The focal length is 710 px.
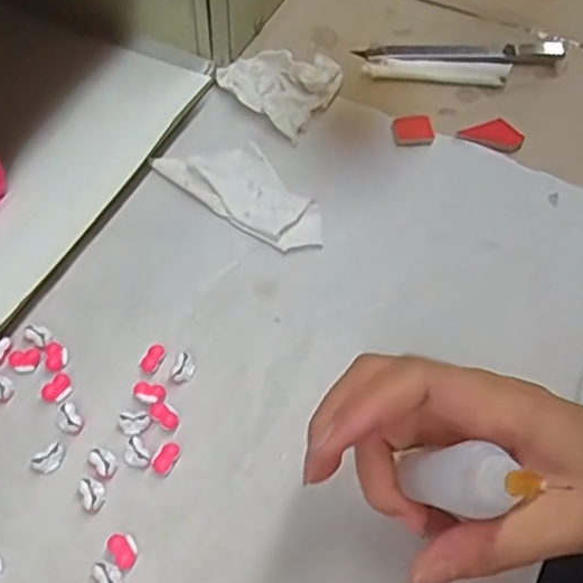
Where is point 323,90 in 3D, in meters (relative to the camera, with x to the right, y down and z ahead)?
(0.020, -0.123, 0.432)

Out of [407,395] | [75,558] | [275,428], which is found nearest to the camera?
[407,395]

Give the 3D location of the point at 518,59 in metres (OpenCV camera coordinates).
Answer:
(0.144, -0.147, 0.458)

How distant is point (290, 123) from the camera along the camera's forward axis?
16.47 inches

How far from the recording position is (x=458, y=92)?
451mm

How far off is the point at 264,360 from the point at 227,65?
212mm

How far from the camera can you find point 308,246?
0.38 m

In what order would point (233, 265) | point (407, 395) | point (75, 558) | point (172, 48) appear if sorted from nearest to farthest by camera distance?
point (407, 395) → point (75, 558) → point (233, 265) → point (172, 48)

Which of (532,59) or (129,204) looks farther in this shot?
(532,59)

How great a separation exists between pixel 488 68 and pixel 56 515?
14.09 inches

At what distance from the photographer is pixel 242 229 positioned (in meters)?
0.38

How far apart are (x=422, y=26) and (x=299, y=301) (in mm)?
235

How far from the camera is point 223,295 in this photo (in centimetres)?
36.0

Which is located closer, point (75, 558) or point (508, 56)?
point (75, 558)

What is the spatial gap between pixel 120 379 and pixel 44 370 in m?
0.04

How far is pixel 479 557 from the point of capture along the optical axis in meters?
0.23

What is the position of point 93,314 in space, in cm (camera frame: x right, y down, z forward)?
(-10.0, 1.2, 35.2)

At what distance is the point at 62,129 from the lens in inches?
16.15

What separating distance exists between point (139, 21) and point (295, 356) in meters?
0.23

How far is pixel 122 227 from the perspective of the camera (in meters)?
0.39

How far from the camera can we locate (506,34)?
0.48m

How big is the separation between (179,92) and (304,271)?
0.14m

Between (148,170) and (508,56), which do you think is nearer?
(148,170)
